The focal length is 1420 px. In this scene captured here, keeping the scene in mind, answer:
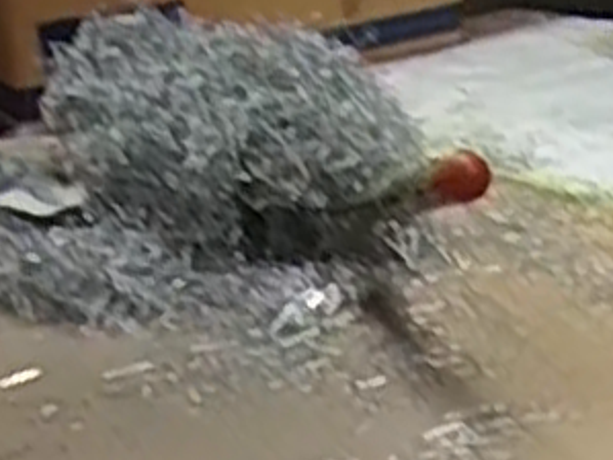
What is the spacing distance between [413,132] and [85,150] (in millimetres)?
254

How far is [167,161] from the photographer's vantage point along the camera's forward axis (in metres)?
0.964

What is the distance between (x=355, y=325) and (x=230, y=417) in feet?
0.376

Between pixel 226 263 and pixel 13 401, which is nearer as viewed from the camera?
pixel 13 401

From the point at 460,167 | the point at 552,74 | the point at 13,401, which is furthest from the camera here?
the point at 552,74

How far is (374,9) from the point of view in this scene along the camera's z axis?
4.755 ft

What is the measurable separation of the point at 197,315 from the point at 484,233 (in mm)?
205

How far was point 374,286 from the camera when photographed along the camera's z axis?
91.7 centimetres

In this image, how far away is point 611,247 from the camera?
0.942 metres

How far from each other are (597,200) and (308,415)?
0.361 meters

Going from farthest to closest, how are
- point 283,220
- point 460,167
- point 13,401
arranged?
point 283,220 > point 13,401 > point 460,167

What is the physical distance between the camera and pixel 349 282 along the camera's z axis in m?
0.916

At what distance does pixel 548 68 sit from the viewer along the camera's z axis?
140.0 centimetres

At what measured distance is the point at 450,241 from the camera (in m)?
0.955

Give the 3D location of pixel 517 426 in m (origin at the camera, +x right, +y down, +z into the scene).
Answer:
(0.111, 0.103, 0.739)

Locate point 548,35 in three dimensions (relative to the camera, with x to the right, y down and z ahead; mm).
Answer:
(257, -207, 1504)

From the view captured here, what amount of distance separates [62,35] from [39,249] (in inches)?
8.55

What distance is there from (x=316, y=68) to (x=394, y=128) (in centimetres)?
7.1

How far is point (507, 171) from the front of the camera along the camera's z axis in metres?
1.099

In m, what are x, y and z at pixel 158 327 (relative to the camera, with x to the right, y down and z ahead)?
(-0.090, 0.060, 0.890)

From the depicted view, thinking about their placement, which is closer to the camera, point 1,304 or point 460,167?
point 460,167

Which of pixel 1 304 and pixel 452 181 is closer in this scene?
pixel 452 181

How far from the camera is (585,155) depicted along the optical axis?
1122 mm
